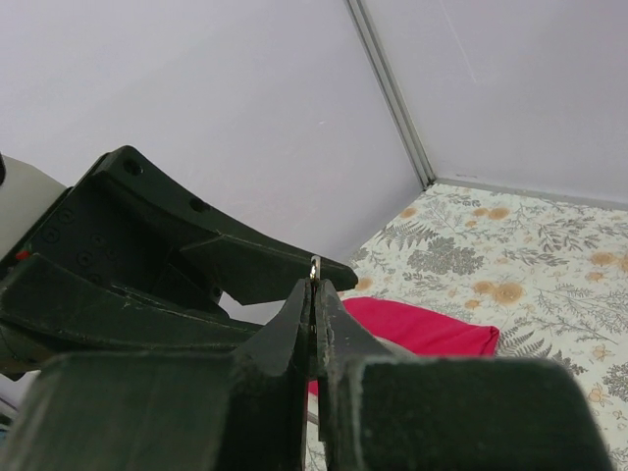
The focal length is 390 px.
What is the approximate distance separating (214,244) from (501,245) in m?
0.63

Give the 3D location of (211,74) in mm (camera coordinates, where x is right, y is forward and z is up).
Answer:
(-202, 729, 317)

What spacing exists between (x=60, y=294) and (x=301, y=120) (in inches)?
30.05

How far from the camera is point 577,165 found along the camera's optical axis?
0.67m

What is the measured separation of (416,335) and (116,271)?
51.3 cm

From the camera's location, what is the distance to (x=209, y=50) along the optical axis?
71.7cm

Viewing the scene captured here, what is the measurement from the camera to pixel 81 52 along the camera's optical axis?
2.069ft

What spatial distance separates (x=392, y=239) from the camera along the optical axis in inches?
34.05

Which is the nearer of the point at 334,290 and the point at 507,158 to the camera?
the point at 334,290

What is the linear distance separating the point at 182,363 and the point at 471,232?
30.90 inches

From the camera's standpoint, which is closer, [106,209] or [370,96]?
[106,209]

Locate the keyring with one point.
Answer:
(315,267)

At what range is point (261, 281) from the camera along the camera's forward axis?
0.19 meters

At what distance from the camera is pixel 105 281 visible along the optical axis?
0.15 m

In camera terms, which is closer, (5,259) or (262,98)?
(5,259)

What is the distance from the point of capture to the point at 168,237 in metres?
0.18

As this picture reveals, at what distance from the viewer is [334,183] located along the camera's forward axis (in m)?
0.91

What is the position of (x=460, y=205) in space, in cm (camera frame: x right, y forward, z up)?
(31.4, 84.1, 7.5)
